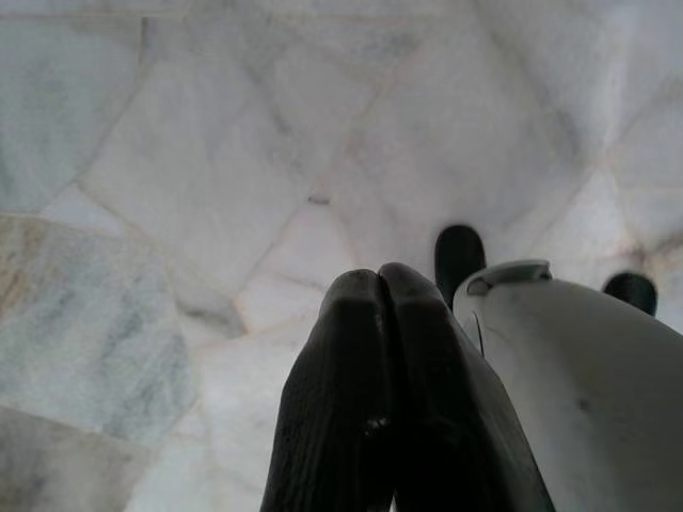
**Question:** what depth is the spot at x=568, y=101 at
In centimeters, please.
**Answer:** 62.4 centimeters, roughly.

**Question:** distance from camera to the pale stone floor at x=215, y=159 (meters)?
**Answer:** It's 0.677 meters away.

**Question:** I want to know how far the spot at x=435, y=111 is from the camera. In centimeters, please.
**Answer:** The spot at x=435, y=111 sits about 64.0 centimeters away.

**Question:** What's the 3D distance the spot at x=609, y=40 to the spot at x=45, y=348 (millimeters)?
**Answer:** ~990 millimeters

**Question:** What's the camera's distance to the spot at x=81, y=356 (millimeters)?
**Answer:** 722 millimeters, roughly.

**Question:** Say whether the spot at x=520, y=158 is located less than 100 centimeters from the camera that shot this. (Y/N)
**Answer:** Y

